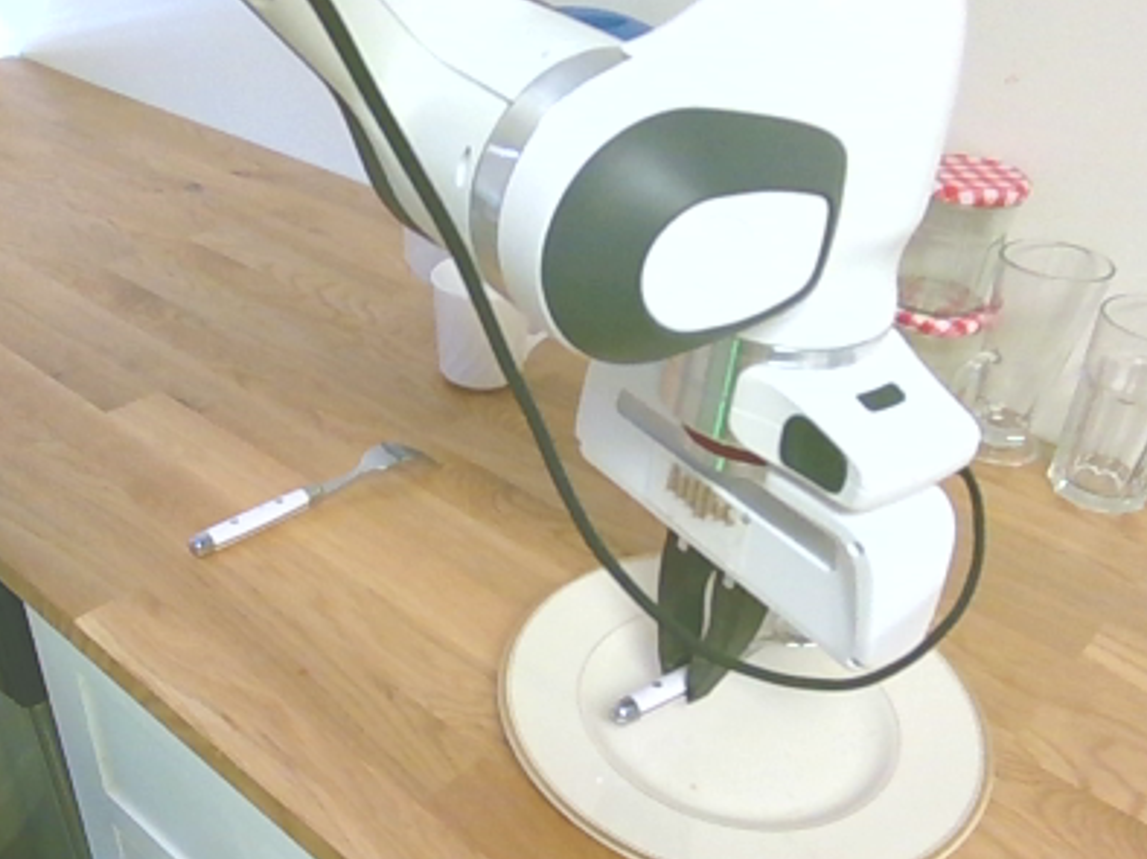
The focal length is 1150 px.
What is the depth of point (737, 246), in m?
0.357
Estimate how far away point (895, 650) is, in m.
0.458
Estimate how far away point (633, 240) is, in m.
0.345
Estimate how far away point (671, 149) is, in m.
0.337
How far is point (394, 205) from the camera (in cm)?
45.2
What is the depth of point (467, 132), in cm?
38.9
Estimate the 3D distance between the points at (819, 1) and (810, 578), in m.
0.217
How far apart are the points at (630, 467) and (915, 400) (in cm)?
15.0
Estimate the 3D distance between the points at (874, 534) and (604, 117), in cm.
18.6
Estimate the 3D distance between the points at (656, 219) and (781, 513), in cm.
17.8
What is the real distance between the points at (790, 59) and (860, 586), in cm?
19.6
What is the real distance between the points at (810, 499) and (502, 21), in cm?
21.0
